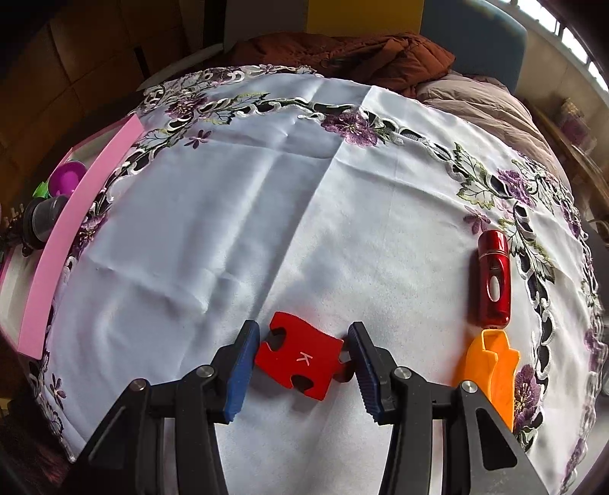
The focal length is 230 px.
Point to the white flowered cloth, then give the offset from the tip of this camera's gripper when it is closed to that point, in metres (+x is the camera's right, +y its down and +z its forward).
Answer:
(266, 209), offset (-0.026, -0.074, 0.024)

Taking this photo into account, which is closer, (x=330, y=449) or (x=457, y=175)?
(x=330, y=449)

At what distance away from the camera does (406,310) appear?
0.413 feet

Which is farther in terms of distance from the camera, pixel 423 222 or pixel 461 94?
pixel 461 94

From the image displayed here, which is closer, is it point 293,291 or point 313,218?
point 293,291

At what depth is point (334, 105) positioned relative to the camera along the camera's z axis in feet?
0.71

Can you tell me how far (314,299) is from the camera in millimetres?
128

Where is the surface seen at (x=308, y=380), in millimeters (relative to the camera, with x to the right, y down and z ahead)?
(3, 54, 102)

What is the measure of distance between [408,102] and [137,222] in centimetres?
34.6

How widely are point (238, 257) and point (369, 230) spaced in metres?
0.08

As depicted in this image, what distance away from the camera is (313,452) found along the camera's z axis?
3.58 inches

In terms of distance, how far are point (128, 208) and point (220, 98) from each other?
196 mm

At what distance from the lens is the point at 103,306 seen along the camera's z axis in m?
0.12

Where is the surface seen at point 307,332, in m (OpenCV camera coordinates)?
(0.002, 0.032, 0.108)

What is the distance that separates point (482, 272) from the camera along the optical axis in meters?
0.13

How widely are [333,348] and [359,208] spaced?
9.7cm

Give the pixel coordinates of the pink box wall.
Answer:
(66, 230)

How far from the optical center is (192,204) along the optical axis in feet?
0.51

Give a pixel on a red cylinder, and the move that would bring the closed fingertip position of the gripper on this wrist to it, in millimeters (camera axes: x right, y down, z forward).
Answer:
[494, 278], offset (126, -28, -12)

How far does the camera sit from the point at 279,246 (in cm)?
14.1
